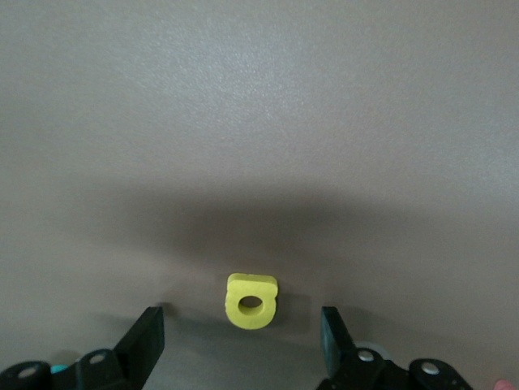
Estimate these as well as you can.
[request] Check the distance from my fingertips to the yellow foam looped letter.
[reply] approx. 1.2 inches
